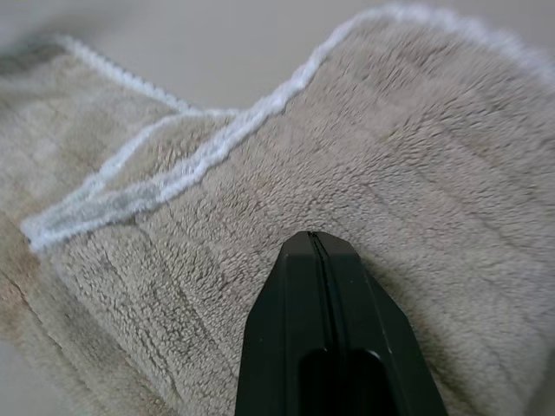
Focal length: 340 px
In terms of depth, which comes first from the camera: the spot at pixel column 120, row 310 or the spot at pixel column 310, row 302? Format: JSON Answer: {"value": "spot at pixel column 310, row 302"}
In terms of depth, which comes first from the camera: the spot at pixel column 318, row 308 or the spot at pixel column 79, row 111? Format: JSON Answer: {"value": "spot at pixel column 318, row 308"}
How far into the scene is the spot at pixel column 196, row 271, counting from the camera (centimeters)? Format: JSON Answer: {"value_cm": 9.5}
Find the depth of the spot at pixel column 120, row 401. Give it in centimeters. Format: JSON Answer: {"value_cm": 8.8}
dist the spot at pixel column 79, row 111 to the spot at pixel column 120, row 310 (centimeters)? Format: JSON Answer: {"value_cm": 10.6}
What depth does the camera see the spot at pixel column 389, row 181 at (centimeters)? Format: JSON Answer: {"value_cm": 9.8}
